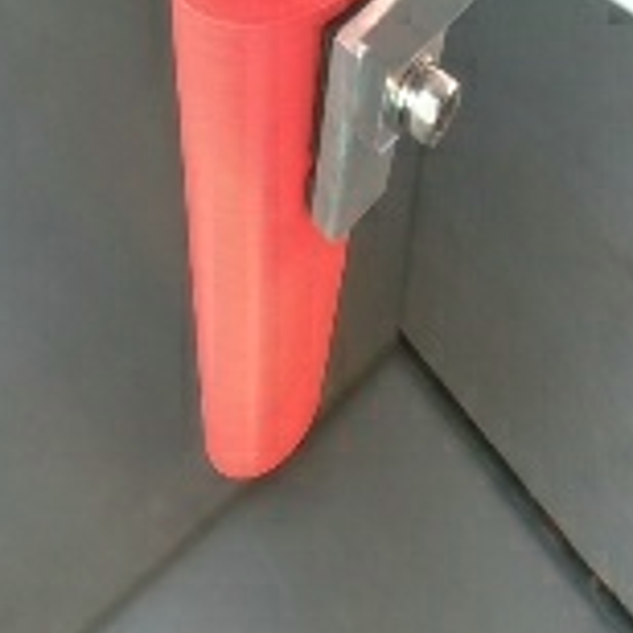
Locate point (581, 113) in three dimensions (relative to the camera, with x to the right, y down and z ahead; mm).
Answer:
(117, -68, 298)

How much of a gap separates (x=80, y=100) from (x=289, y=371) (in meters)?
0.125

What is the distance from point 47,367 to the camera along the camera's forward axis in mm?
253

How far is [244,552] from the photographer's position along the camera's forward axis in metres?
0.300

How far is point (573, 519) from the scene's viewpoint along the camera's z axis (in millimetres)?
298

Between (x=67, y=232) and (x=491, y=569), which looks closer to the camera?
(x=67, y=232)

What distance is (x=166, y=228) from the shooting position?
0.896ft

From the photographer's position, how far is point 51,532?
10.27 inches

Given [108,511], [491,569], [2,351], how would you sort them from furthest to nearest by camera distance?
[491,569] > [108,511] > [2,351]

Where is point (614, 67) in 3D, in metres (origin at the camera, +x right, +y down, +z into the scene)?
(0.128, -0.081, 0.290)

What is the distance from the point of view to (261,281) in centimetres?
17.6

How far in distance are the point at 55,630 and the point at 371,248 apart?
7.70 inches

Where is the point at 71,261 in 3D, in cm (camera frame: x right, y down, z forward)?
(-10.0, -1.7, 25.4)

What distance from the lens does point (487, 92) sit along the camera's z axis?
319 mm

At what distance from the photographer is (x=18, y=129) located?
0.782 feet

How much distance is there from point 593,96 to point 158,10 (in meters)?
0.192

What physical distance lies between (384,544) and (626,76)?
0.613 feet

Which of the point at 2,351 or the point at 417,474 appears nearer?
the point at 2,351

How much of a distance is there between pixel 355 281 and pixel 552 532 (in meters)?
0.123

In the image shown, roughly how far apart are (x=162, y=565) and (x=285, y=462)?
0.069 meters

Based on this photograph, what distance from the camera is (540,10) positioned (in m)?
0.305

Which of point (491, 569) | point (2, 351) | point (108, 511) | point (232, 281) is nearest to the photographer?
point (232, 281)
